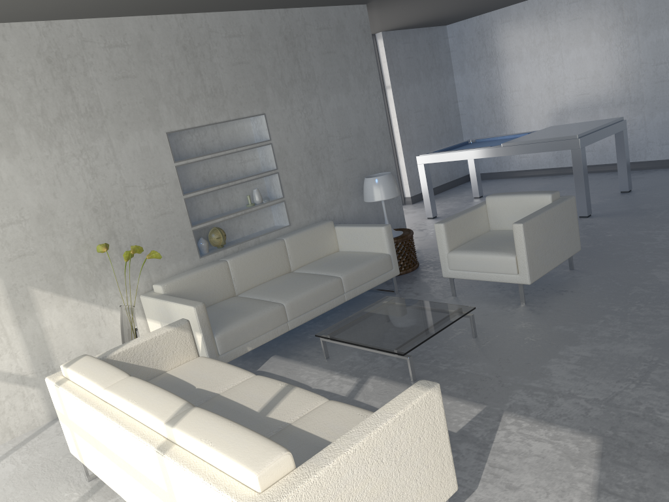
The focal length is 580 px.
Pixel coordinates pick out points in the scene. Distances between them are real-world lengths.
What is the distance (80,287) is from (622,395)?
3.34 metres

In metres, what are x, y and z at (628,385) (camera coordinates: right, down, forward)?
(1.44, 0.66, 2.84)

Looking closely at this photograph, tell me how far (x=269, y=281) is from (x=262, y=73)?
175 centimetres

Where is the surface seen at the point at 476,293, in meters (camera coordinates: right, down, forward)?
(1.10, 0.33, 4.49)

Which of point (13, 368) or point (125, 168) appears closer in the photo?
point (13, 368)

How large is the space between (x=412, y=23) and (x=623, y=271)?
5049 mm

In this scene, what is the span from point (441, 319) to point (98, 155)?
2562mm

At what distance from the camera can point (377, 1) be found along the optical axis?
563cm

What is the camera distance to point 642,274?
165 inches

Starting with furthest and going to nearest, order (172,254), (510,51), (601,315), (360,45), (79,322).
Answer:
(510,51)
(360,45)
(172,254)
(79,322)
(601,315)

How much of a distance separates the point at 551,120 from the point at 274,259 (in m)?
5.52

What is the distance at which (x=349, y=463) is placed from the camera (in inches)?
68.5

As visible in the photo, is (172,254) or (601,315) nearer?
(601,315)

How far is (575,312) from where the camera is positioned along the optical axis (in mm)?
3780

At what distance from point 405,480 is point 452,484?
27cm

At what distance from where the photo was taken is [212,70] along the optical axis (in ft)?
14.9

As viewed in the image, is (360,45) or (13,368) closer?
(13,368)

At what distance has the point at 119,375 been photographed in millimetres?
2550

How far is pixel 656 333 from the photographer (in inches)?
129

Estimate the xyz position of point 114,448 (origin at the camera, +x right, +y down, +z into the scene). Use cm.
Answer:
(-89, 80, 235)

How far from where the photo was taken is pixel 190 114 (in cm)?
443

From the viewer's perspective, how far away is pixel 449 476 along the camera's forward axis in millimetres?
2083

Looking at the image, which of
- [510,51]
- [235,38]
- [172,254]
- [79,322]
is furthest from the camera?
[510,51]
